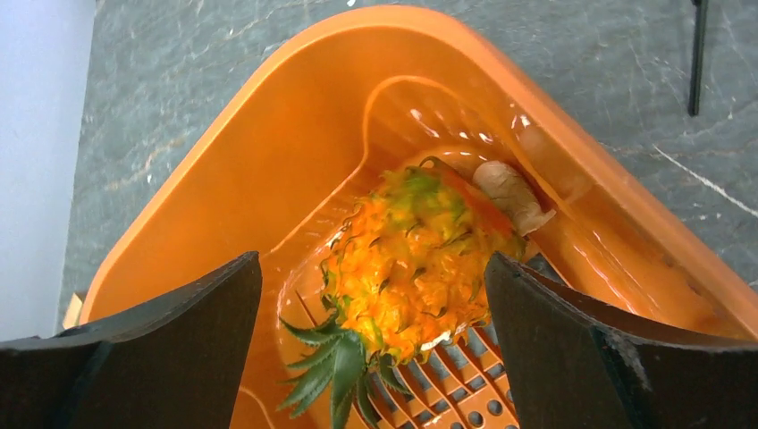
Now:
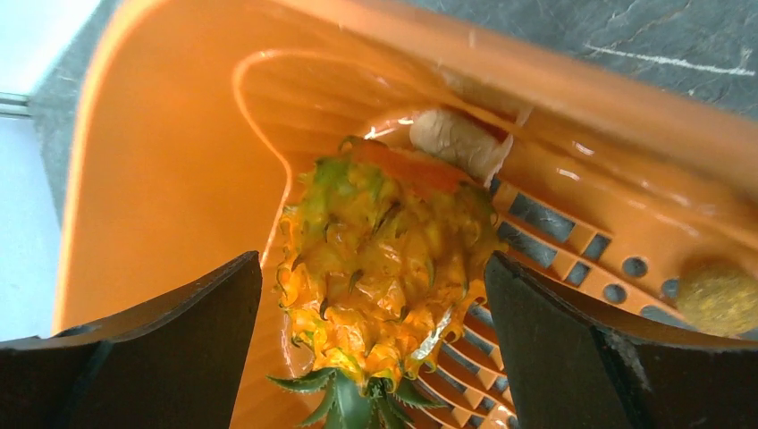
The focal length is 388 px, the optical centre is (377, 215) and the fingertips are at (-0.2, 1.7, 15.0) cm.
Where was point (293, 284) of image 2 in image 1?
[356, 257]
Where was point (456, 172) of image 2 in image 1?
[507, 220]
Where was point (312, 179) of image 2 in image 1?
[400, 180]
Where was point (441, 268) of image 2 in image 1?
[480, 290]
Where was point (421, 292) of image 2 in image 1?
[458, 301]
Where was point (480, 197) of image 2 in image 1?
[520, 248]
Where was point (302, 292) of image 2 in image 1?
[363, 266]
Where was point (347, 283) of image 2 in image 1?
[410, 274]
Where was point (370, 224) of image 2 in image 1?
[443, 238]
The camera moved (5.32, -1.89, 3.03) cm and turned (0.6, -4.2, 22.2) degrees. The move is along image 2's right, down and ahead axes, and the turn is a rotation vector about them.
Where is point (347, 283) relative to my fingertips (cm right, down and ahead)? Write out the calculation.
In image 1: (410, 274)
Lens distortion: small
Corrected for the turn = (410, 274) rotated by (-0.6, 4.2, -22.2) degrees = (459, 256)
Parallax in x = 459 - 347 = 112 px
Pixels from centre = 459 - 377 = 82 px
Depth = (focal length * move right - pixels from centre * move ahead) / parallax = (388 * 5.32 - 82 * 3.03) / 112 = (2064.16 - 248.46) / 112 = 1815.7 / 112 = 16.2 cm
Right of the camera = (x - centre x) * depth / focal length = (347 - 377) * 16.2 / 388 = -1.3 cm
Down from the camera = (y - centre y) * depth / focal length = (283 - 215) * 16.2 / 388 = 2.8 cm
From the fingertips = (right, down, depth) - fingertips = (-1.3, 2.8, 16.2) - (-0.2, 1.7, 15.0) = (-1.1, 1.1, 1.2) cm
Is that point where the fingertips would close? maybe
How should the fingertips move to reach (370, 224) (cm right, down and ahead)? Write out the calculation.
In image 1: (443, 238)
Lens distortion: small
Corrected for the turn = (443, 238) rotated by (-0.6, 4.2, -22.2) degrees = (477, 210)
Parallax in x = 477 - 370 = 107 px
Pixels from centre = 477 - 377 = 100 px
Depth = (focal length * move right - pixels from centre * move ahead) / parallax = (388 * 5.32 - 100 * 3.03) / 107 = (2064.16 - 303) / 107 = 1761.16 / 107 = 16.5 cm
Right of the camera = (x - centre x) * depth / focal length = (370 - 377) * 16.5 / 388 = -0.3 cm
Down from the camera = (y - centre y) * depth / focal length = (224 - 215) * 16.5 / 388 = 0.4 cm
From the fingertips = (right, down, depth) - fingertips = (-0.3, 0.4, 16.5) - (-0.2, 1.7, 15.0) = (-0.1, -1.3, 1.5) cm
Is that point where the fingertips would close? no
